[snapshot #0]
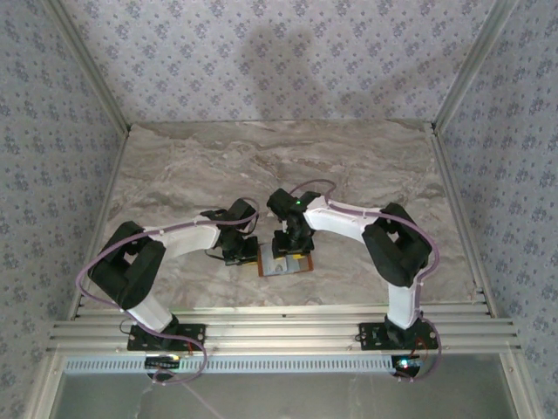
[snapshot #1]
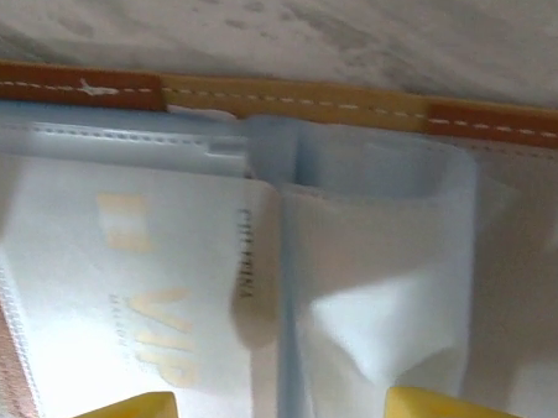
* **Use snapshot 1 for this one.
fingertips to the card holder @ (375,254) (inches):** 1.5
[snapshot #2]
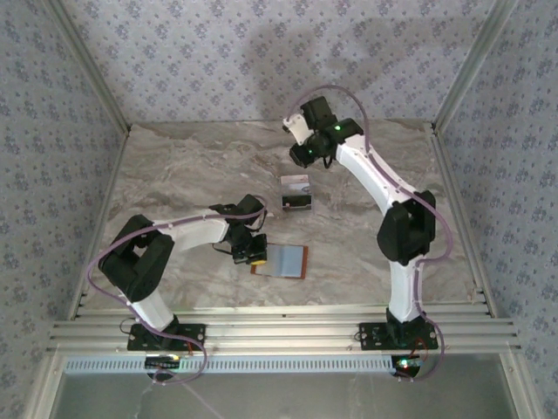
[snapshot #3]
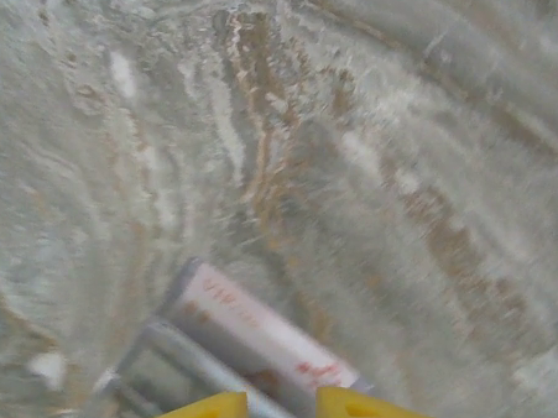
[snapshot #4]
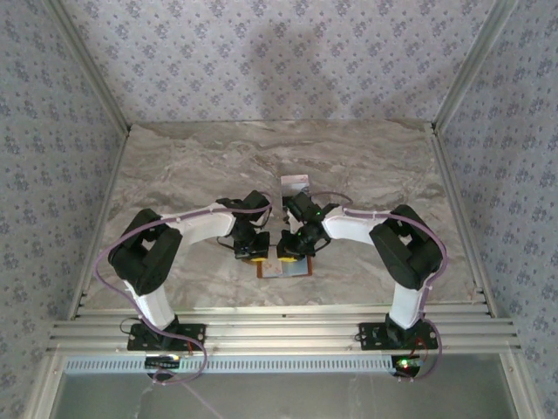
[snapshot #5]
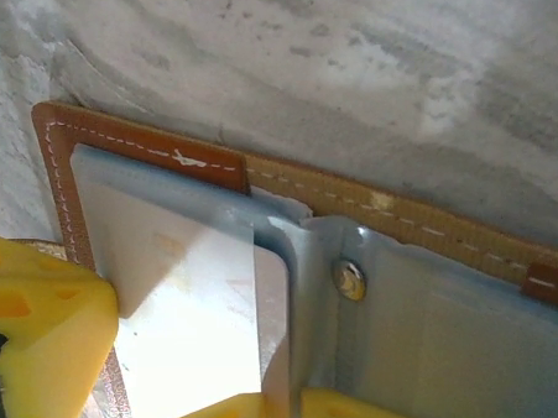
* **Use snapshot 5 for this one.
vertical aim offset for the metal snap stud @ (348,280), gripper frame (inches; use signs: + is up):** +1.3
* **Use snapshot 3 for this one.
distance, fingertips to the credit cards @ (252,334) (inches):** 5.3
